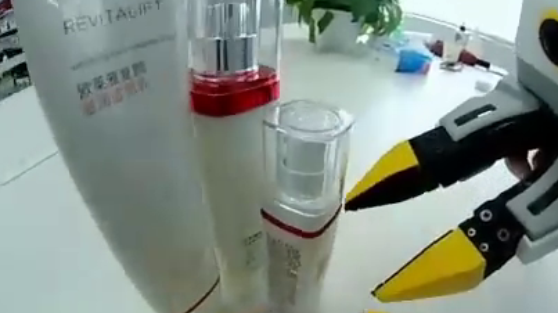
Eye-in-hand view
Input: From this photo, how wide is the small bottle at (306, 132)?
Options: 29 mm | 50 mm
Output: 29 mm
